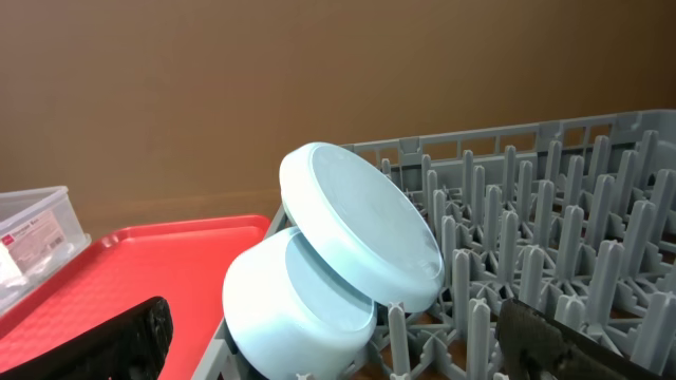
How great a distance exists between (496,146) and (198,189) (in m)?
0.55

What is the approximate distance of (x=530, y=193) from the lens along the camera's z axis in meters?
0.43

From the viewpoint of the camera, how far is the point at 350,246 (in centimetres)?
23.7

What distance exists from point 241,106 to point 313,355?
487 mm

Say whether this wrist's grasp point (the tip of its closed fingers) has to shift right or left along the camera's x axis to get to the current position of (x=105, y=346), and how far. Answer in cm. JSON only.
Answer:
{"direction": "left", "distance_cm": 4.6}

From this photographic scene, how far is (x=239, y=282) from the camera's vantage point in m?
0.23

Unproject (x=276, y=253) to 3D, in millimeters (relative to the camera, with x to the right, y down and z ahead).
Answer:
(-40, 45, 237)

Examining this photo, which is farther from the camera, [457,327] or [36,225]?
[36,225]

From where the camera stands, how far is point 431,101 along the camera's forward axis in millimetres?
561

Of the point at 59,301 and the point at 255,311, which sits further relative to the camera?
the point at 59,301

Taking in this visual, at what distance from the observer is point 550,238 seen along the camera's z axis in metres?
0.37

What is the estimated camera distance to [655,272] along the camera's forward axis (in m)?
0.32

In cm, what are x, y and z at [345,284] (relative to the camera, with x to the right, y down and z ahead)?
(0.8, 7.0, 25.4)

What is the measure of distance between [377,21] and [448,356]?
0.46 meters

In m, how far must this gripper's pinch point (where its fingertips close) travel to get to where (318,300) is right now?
0.14

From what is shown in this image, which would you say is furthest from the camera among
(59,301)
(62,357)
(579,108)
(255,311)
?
(579,108)

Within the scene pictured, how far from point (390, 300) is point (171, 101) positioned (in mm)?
550

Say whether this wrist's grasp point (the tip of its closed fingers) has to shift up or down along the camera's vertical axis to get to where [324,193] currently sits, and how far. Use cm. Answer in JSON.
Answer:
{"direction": "up", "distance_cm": 3.2}

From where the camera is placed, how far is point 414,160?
0.51 m

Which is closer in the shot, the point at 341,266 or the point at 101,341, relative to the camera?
the point at 101,341

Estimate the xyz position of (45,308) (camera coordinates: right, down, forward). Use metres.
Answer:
(-0.364, 0.151, 0.428)

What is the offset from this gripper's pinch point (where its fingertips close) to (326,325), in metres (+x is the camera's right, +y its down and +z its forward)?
(-0.005, 0.051, 0.120)

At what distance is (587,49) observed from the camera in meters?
0.50

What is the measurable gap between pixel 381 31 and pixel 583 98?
0.33 metres

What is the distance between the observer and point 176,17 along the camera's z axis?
550 mm

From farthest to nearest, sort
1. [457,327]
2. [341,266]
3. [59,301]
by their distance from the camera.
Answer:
[59,301] > [457,327] > [341,266]

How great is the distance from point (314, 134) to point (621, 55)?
0.48 meters
